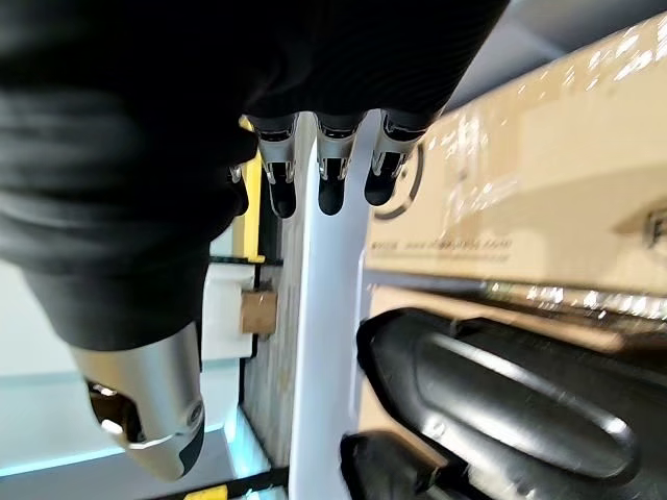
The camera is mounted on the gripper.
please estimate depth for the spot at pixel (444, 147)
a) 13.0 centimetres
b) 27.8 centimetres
b) 27.8 centimetres
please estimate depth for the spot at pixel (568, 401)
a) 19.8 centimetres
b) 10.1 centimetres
a) 19.8 centimetres
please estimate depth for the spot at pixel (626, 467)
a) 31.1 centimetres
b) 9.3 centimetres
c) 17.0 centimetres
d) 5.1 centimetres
c) 17.0 centimetres
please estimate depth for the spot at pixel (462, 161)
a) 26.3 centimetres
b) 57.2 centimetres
a) 26.3 centimetres
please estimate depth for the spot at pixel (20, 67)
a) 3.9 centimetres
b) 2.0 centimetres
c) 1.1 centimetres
a) 3.9 centimetres
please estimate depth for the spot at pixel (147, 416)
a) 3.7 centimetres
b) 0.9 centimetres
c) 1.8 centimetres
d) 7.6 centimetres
d) 7.6 centimetres
